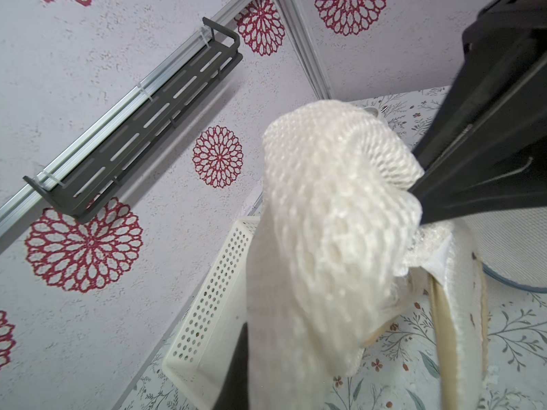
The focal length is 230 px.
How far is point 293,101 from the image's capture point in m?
0.788

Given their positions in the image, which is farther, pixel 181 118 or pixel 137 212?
pixel 137 212

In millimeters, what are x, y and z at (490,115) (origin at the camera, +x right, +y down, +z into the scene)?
(82, -32, 90)

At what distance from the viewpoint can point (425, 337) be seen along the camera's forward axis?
33.6cm

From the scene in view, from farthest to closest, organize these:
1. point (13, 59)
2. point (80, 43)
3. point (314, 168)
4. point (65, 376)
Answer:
1. point (65, 376)
2. point (80, 43)
3. point (13, 59)
4. point (314, 168)

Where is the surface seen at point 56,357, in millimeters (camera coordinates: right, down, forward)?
(-497, 329, 508)

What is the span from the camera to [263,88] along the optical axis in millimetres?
707

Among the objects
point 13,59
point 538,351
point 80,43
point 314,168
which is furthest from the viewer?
point 80,43

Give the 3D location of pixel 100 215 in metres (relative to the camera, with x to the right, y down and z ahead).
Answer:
(-0.395, 0.023, 0.510)

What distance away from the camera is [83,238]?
49.8 centimetres

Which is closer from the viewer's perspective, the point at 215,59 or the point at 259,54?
the point at 215,59

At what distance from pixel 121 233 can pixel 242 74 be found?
51.2 cm

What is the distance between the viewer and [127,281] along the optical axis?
568 millimetres

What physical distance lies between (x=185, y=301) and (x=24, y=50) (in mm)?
589

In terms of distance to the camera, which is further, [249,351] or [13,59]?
[13,59]

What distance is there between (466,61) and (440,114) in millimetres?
25

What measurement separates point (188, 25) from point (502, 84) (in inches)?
24.63

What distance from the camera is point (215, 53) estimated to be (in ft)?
1.702

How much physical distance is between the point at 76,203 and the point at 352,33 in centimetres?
77.9

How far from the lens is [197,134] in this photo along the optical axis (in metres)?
0.609

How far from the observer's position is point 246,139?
705 mm

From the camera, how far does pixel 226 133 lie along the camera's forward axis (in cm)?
66.0

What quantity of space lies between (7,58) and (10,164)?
0.168 m
